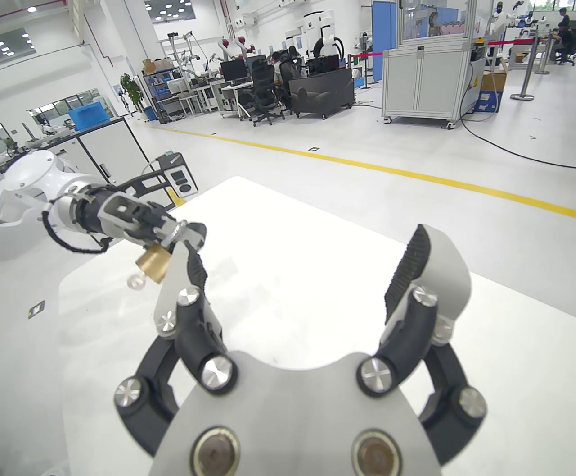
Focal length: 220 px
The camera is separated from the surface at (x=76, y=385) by 31.6cm.
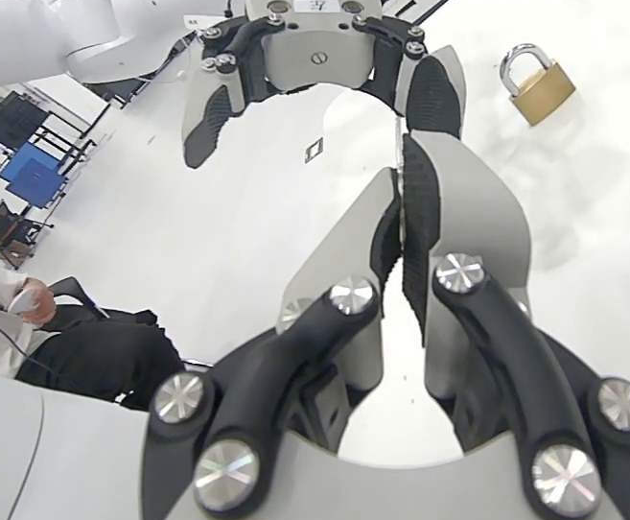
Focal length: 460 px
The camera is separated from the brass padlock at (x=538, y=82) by 30.9cm.
